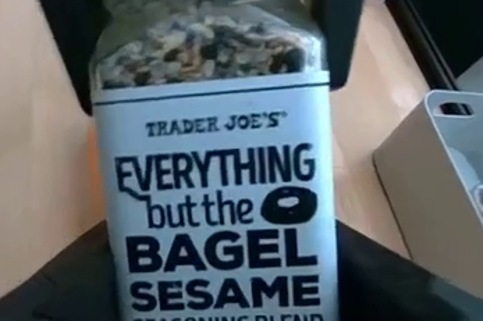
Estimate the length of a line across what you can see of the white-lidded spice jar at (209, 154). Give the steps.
Actual size ≈ 4.0 cm
Edges: (100, 159), (331, 149)
Size in pixels = √((331 − 100)² + (159 − 149)²) = 231 px
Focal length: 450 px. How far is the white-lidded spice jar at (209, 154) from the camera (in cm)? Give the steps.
Distance = focal length × actual size / size in pixels = 450 × 4.0 / 231 = 7.8 cm
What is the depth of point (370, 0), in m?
0.565
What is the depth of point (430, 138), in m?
0.362
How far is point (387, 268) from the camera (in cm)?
7.6
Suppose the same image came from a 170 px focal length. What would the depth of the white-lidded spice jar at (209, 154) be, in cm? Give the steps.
Distance = focal length × actual size / size in pixels = 170 × 4.0 / 231 = 2.9 cm
